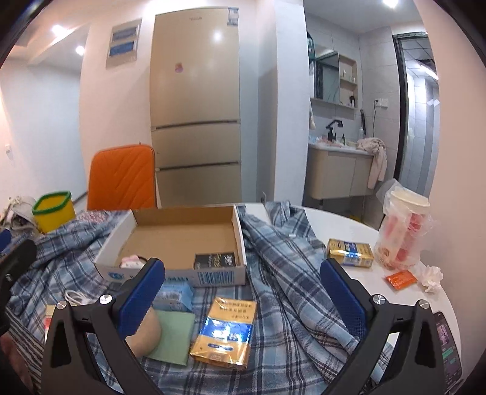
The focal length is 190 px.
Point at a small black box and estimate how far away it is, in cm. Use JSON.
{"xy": [214, 259], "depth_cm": 27.3}
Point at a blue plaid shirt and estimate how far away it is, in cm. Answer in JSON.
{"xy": [288, 288], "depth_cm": 21.5}
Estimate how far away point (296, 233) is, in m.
0.360
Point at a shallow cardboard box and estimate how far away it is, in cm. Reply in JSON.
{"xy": [182, 234], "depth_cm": 36.6}
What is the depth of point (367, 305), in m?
0.055
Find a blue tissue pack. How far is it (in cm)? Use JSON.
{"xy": [174, 296], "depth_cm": 20.0}
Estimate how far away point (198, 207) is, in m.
0.393
